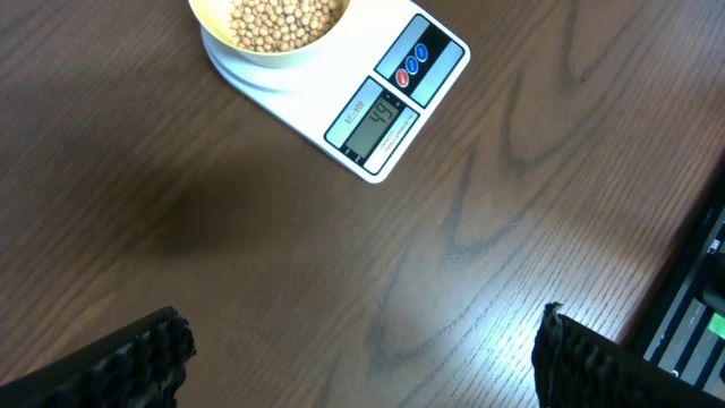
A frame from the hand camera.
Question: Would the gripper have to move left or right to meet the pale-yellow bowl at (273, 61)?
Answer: left

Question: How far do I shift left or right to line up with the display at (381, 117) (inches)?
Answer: 0.5 inches to the right

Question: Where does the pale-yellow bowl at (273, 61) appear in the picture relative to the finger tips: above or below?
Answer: above

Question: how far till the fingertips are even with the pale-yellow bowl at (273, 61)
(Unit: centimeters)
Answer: 21.4 centimeters

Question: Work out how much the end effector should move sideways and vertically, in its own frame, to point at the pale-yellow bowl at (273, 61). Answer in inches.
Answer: 2.6 inches to the left and 1.9 inches up

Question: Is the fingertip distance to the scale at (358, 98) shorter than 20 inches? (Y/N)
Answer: Y

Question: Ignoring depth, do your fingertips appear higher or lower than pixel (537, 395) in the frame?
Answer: higher

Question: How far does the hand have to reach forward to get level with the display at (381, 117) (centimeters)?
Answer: 24.2 centimeters

